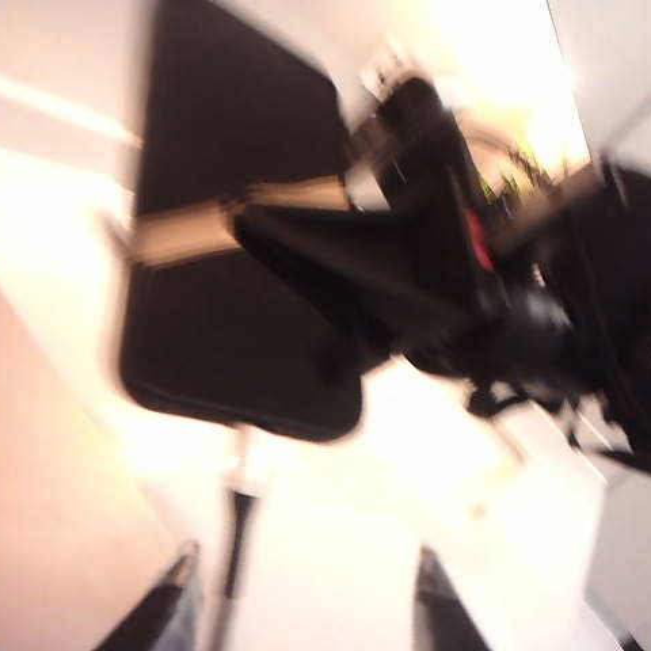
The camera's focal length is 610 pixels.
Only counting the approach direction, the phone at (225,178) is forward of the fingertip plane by 0.13 meters.
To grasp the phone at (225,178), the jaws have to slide left.
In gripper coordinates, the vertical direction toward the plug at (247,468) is down.
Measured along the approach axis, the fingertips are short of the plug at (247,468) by 0.06 meters.
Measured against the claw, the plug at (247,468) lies left.
